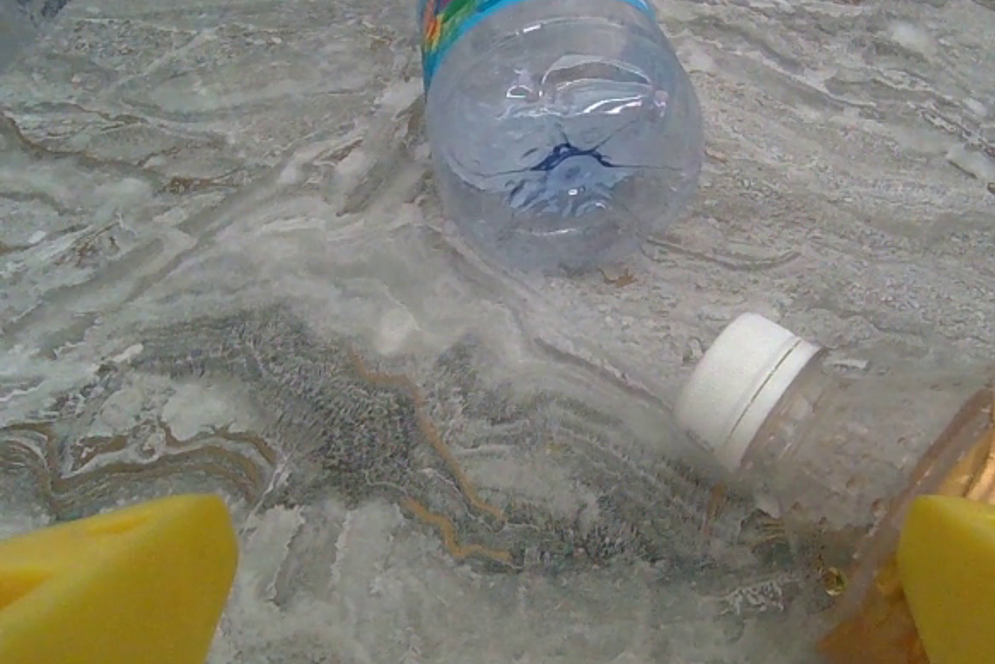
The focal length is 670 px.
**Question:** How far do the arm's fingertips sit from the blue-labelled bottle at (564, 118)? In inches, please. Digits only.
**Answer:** 4.0

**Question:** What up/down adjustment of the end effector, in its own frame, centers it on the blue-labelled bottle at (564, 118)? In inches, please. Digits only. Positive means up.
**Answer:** 1.5

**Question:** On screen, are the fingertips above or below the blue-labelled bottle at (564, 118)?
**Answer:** below

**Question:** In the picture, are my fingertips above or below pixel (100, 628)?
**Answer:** above

